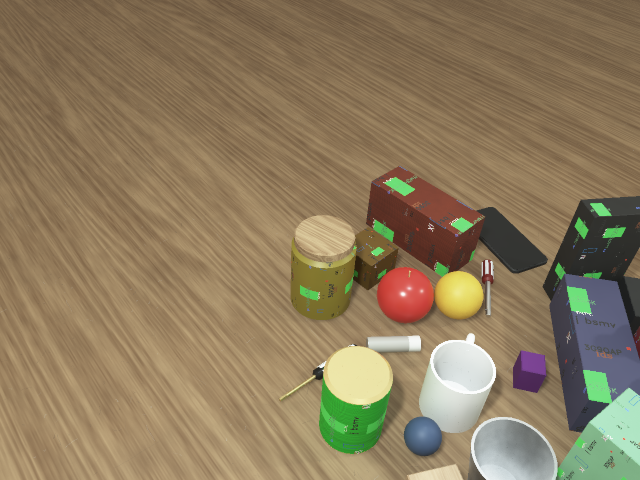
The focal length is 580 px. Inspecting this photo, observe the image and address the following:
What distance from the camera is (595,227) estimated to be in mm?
746

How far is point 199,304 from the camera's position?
815 millimetres

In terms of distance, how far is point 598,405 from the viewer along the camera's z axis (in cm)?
65.3

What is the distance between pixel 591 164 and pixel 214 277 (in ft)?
2.503

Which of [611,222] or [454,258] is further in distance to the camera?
[454,258]

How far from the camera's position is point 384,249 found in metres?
0.841

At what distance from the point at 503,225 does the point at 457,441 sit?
16.22 inches

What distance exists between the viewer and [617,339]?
0.715 m

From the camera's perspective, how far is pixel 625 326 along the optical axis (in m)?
0.731

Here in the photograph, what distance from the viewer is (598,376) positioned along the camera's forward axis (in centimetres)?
67.3

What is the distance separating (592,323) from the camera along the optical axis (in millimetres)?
733

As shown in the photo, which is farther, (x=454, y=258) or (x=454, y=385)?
(x=454, y=258)

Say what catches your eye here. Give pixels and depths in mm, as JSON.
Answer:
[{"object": "mug", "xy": [462, 375], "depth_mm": 719}]

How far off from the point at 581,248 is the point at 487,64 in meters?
0.807

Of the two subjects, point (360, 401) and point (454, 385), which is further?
point (454, 385)

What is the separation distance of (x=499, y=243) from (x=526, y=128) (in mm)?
402

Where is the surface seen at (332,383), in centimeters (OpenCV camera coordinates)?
(1.3, 14.8, 59.9)

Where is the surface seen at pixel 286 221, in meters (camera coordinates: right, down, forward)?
(-0.055, -0.031, 0.957)
